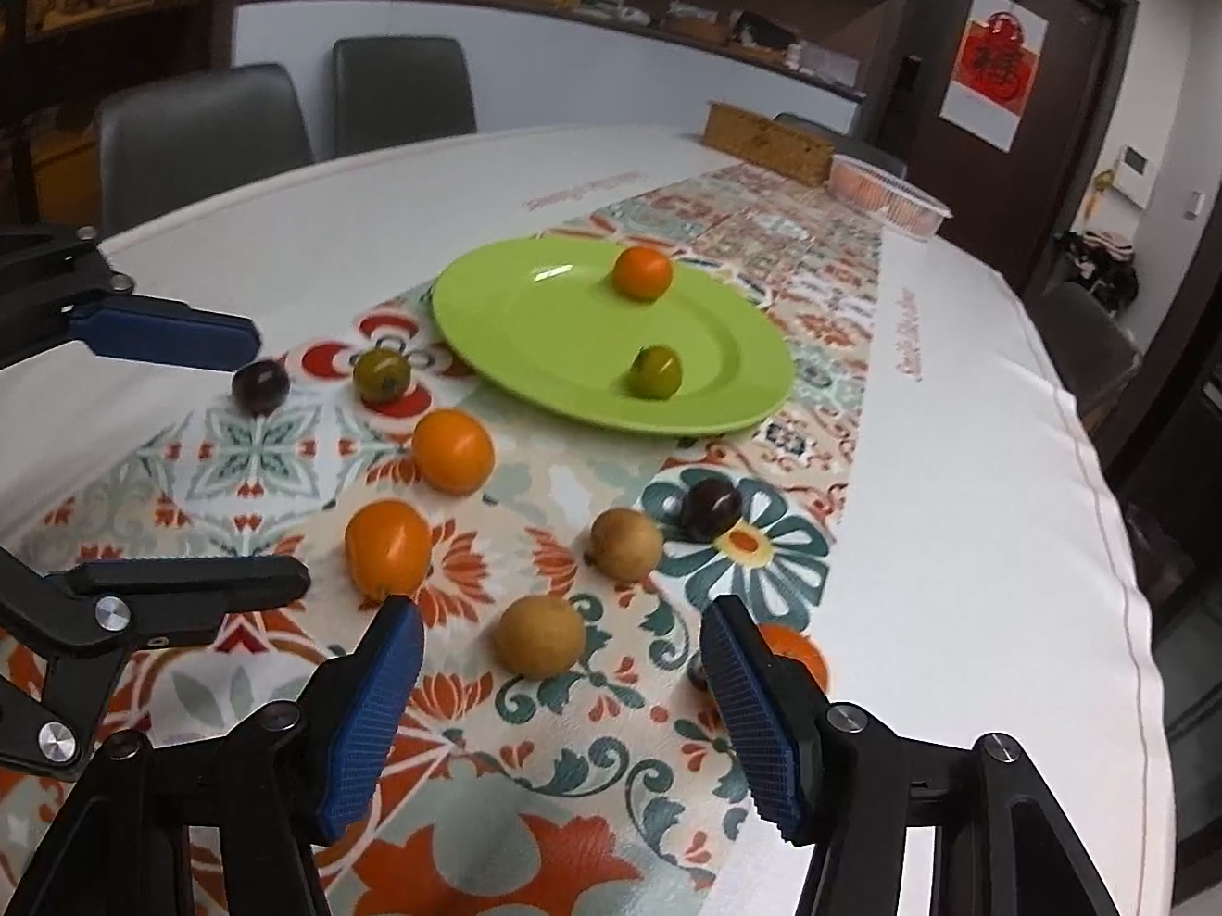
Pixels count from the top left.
Operator: Could you tell me whether the brown fruit would fit into a gap 4.4 centimetres wide? (yes/no)
Robot: yes
Operator: Please report the distance between the lens and the wooden box. (in cm)
Robot: Close to 95.7 centimetres.
Operator: Check which of the brown fruit and the green plate is farther from the camera.
Robot: The green plate.
